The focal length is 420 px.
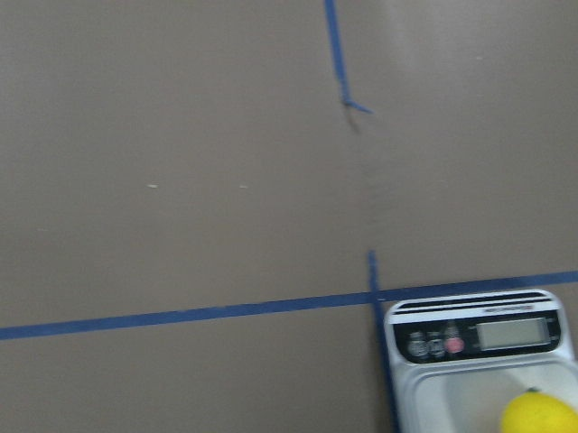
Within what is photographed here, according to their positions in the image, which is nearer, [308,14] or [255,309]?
[255,309]

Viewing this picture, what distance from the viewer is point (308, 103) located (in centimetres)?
38.1

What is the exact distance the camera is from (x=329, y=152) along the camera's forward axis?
0.38 meters

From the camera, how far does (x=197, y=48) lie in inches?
15.13

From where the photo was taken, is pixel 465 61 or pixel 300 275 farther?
pixel 465 61

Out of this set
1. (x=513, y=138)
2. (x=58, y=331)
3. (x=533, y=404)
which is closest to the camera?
(x=533, y=404)

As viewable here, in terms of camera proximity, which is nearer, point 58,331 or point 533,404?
point 533,404

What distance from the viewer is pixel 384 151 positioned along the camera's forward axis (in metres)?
0.38

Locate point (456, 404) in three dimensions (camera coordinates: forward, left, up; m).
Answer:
(0.318, -0.127, -0.142)

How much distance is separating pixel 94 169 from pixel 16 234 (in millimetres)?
84

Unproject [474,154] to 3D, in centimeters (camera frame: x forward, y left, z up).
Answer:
(38.0, -16.8, 5.8)

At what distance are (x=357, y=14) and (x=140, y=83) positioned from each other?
21.1 cm

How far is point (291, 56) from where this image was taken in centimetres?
38.7

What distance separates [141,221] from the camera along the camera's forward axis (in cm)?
35.9

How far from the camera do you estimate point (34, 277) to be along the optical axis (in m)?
0.35

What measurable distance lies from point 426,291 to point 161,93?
0.29m

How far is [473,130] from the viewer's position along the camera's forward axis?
0.38 metres

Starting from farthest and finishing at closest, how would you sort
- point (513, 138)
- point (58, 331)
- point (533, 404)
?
point (513, 138), point (58, 331), point (533, 404)

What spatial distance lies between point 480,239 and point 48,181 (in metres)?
0.38

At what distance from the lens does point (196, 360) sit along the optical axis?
346 mm

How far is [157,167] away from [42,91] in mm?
124

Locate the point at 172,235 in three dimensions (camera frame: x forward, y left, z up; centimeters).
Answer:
(35.9, 9.9, -1.5)

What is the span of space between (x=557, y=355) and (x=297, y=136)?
0.915ft
